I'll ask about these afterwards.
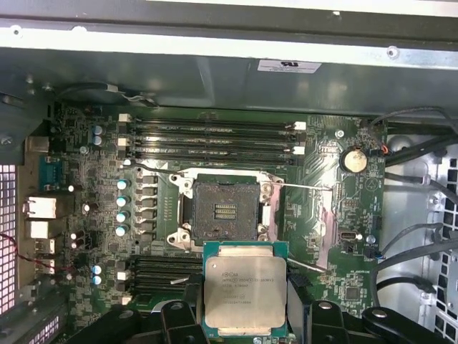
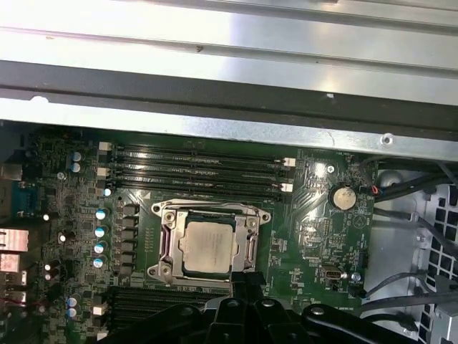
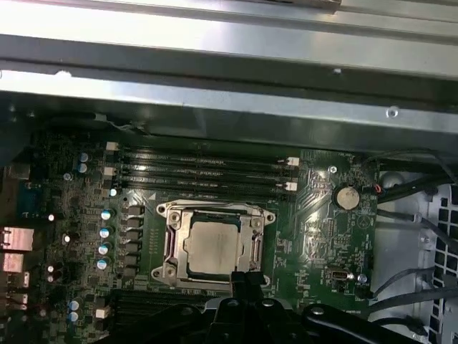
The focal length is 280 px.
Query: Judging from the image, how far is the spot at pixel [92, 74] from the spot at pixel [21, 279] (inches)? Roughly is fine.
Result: 8
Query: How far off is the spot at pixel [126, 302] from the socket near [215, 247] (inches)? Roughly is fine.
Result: 4
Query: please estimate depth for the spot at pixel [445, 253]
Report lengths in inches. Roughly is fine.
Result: 10
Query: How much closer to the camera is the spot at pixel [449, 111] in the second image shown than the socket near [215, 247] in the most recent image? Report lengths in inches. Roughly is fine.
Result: 6
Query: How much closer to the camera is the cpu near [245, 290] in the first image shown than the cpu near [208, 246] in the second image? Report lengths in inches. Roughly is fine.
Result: 4
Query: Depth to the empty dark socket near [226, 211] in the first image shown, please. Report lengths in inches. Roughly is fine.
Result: 10
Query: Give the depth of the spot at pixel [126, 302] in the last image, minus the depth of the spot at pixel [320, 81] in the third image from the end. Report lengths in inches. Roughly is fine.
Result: 3
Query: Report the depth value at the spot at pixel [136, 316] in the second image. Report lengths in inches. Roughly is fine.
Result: 10
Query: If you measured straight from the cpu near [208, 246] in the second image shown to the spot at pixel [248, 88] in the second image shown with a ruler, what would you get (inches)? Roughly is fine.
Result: 7
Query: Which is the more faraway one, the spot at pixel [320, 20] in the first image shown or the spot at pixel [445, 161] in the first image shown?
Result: spot at pixel [445, 161] in the first image shown
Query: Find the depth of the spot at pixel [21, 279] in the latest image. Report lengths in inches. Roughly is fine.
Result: 9
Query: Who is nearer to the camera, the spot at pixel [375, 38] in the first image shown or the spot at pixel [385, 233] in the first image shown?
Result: spot at pixel [375, 38] in the first image shown
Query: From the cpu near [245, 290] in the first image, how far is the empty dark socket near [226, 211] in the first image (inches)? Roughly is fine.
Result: 4
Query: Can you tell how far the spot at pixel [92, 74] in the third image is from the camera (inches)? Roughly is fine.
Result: 4
